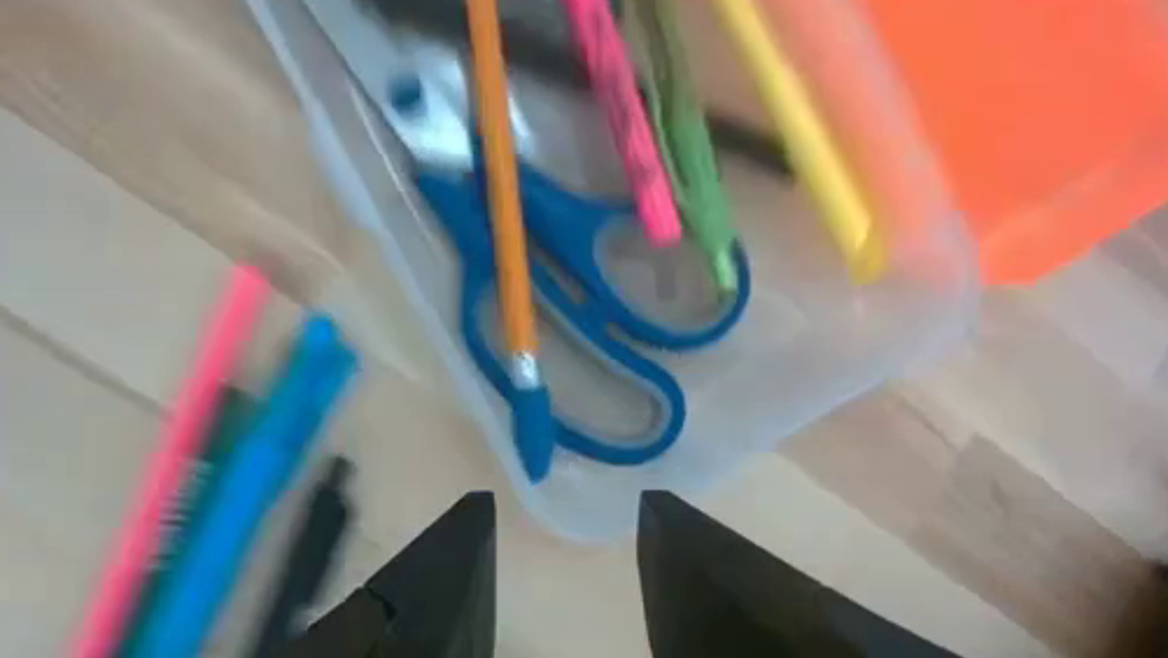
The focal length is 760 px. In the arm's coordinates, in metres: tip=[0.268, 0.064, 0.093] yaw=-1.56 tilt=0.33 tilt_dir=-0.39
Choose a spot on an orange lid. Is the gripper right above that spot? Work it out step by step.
Orange lid: at (1054, 131)
Spot straight below the gripper: (483, 435)
Gap right in the image ≈ 0.183 m
Gap up in the image ≈ 0.094 m
Image right, in the arm's axes = (cos(yaw), sin(yaw)) = (cos(-1.56), sin(-1.56)) = (0.011, -1.000)
Image up, in the arm's axes = (-sin(yaw), cos(yaw)) = (1.000, 0.011)
Move = gap right × image right + gap up × image up = 0.183 × (0.011, -1.000) + 0.094 × (1.000, 0.011) = (0.096, -0.182) m
Target = tip + move = (0.268, 0.064) + (0.096, -0.182) = (0.364, -0.118) m
Length of the move = √(0.096² + (-0.182)²) = 0.206 m
Lined up (within 0.02 m)? 0.206 ≥ 0.02, so no
